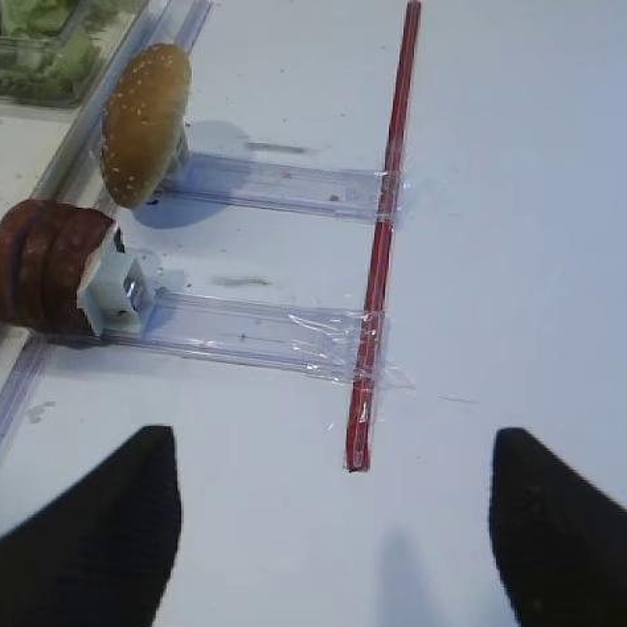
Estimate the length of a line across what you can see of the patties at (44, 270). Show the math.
Physical size ≈ 6.1 cm
Opposite edges: (34, 329), (57, 202)
Apparent size = √((57 − 34)² + (329 − 202)²) = 129 px
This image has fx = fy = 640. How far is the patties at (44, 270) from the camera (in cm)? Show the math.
Distance = focal length × physical size ÷ apparent size = 640 × 6.1 ÷ 129 = 30.3 cm
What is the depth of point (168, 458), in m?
0.111
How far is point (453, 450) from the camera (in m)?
0.303
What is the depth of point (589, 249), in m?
0.378
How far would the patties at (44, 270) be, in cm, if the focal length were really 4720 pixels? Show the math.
Distance = focal length × physical size ÷ apparent size = 4720 × 6.1 ÷ 129 = 223.2 cm
